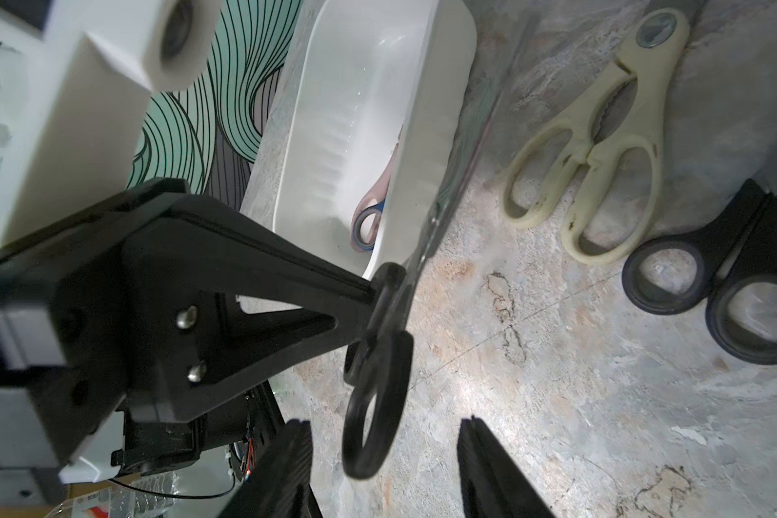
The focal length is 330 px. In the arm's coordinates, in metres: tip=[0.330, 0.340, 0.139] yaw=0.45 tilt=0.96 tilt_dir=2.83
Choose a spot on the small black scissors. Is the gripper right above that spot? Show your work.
Small black scissors: at (758, 217)
Going straight down, the gripper lands at: (379, 436)
Offset right in the picture ≈ 0.086 m
Offset up in the picture ≈ 0.068 m
Picture right, in the arm's axes = (cos(yaw), sin(yaw)) = (cos(0.45), sin(0.45)) = (0.900, 0.435)
Picture up, in the arm's axes = (-sin(yaw), cos(yaw)) = (-0.435, 0.900)
Move = offset right × picture right + offset up × picture up = 0.086 × (0.900, 0.435) + 0.068 × (-0.435, 0.900) = (0.048, 0.099) m
Target = tip + move = (0.330, 0.340) + (0.048, 0.099) = (0.378, 0.439) m
Length of the move = √(0.048² + 0.099²) = 0.110 m
Lined up (within 0.02 m)? 0.110 ≥ 0.02, so no
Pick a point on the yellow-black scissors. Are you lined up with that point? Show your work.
Yellow-black scissors: at (650, 48)
Going straight down, the gripper lands at: (379, 436)
Offset right in the picture ≈ 0.059 m
Offset up in the picture ≈ 0.152 m
Picture right, in the arm's axes = (cos(yaw), sin(yaw)) = (cos(0.45), sin(0.45)) = (0.900, 0.435)
Picture up, in the arm's axes = (-sin(yaw), cos(yaw)) = (-0.435, 0.900)
Move = offset right × picture right + offset up × picture up = 0.059 × (0.900, 0.435) + 0.152 × (-0.435, 0.900) = (-0.013, 0.162) m
Target = tip + move = (0.330, 0.340) + (-0.013, 0.162) = (0.317, 0.502) m
Length of the move = √((-0.013)² + 0.162²) = 0.163 m
Lined up (within 0.02 m)? 0.163 ≥ 0.02, so no
